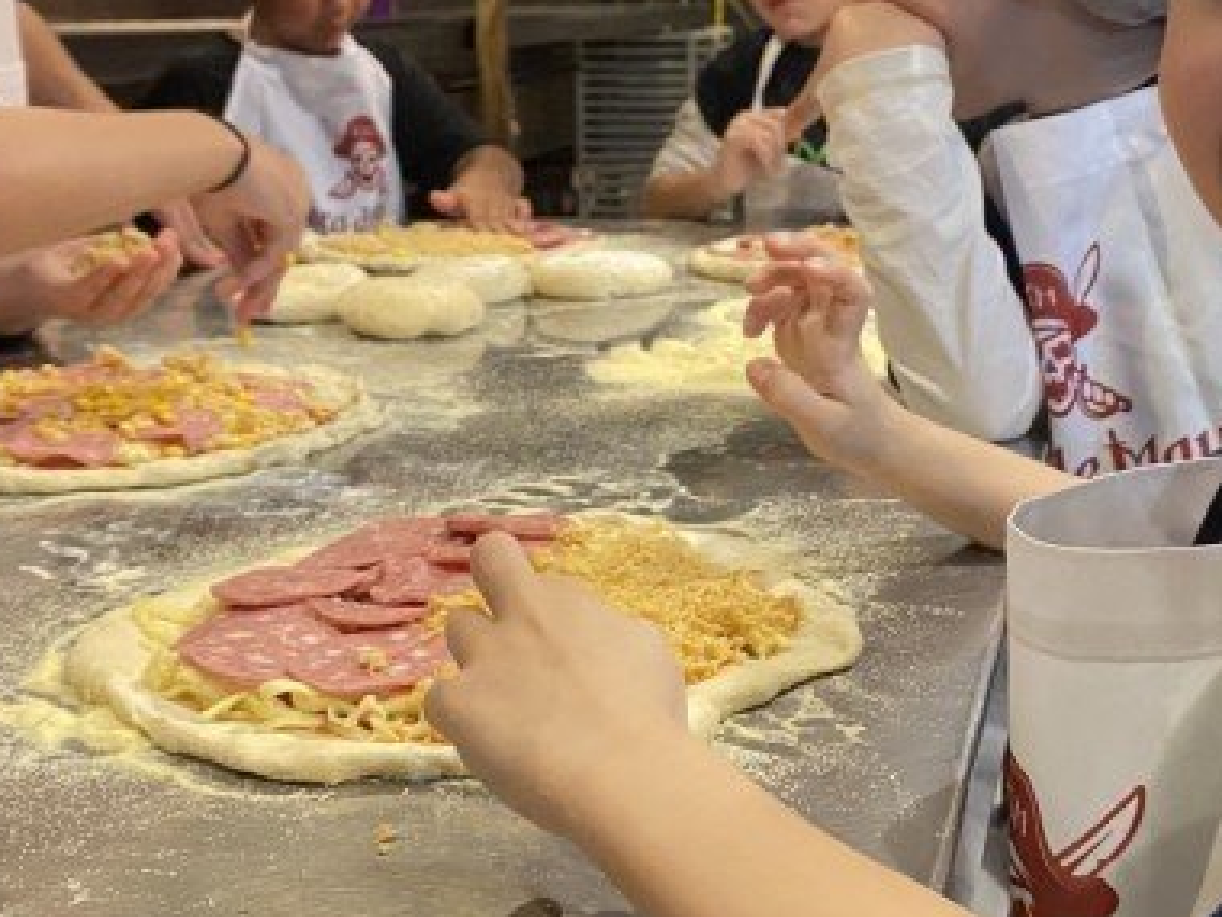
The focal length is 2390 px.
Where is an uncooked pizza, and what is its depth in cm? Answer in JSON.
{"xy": [387, 616], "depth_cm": 93.0}
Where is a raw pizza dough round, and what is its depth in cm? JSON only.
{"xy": [339, 764], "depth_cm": 81.2}
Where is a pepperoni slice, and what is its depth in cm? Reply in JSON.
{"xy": [291, 583], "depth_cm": 95.8}
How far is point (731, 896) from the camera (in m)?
0.64
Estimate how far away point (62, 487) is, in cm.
117.8
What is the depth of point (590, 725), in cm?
69.4
